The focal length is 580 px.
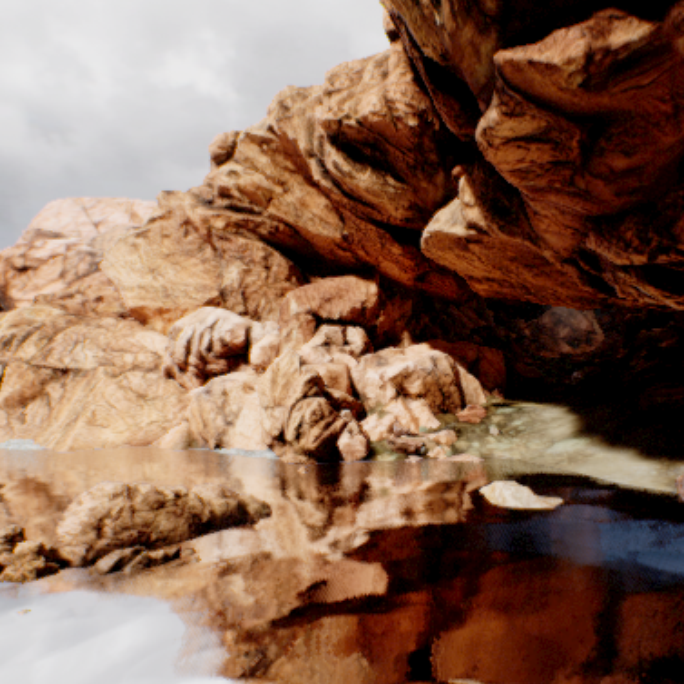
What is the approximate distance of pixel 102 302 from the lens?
261 feet

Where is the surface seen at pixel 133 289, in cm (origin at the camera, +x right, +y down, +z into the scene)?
(-2397, -590, 7237)

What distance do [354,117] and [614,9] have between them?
25262 millimetres

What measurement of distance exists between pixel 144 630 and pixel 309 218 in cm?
4769

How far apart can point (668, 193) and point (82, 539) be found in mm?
30676

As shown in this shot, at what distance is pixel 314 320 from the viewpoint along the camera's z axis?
54.8 m

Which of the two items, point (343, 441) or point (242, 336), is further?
point (242, 336)

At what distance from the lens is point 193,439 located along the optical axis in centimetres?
5495

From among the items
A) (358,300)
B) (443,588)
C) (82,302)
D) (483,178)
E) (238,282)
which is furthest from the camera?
(82,302)

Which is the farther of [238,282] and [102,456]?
[238,282]

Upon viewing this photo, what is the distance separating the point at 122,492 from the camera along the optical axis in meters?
23.9

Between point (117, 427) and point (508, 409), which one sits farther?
point (117, 427)

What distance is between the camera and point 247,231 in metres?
64.0

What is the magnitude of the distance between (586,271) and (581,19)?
1796 centimetres

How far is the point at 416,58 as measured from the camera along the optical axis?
108 feet

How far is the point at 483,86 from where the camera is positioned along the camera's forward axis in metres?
27.1

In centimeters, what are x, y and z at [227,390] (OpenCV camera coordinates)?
(-997, 453, 5355)

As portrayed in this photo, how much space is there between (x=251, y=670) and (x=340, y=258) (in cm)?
5220

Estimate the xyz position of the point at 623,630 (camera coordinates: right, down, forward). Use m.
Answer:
(7.31, 7.52, 13.85)

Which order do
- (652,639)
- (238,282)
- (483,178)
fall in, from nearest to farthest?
(652,639) → (483,178) → (238,282)

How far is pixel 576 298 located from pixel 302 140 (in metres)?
27.1

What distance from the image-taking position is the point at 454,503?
2868 cm

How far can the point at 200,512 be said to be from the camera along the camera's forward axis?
83.1 ft
